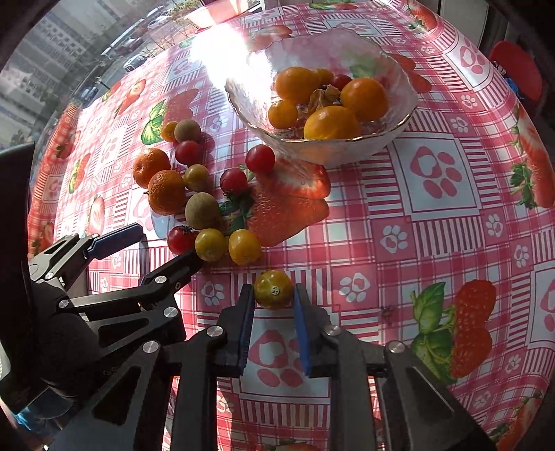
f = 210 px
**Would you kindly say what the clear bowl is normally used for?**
Holding or serving food

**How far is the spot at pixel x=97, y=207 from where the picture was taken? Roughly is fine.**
21 cm

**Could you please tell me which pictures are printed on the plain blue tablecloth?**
The tablecloth is red and white, not plain blue.

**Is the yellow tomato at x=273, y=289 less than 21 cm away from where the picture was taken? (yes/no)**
yes

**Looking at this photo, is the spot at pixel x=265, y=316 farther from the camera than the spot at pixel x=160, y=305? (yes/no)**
yes

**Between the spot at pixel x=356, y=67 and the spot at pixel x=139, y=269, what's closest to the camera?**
the spot at pixel x=356, y=67

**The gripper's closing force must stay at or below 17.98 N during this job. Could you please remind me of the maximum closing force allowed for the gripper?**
The maximum closing force allowed is 17.98 N.

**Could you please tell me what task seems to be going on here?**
Picking up small tomatoes

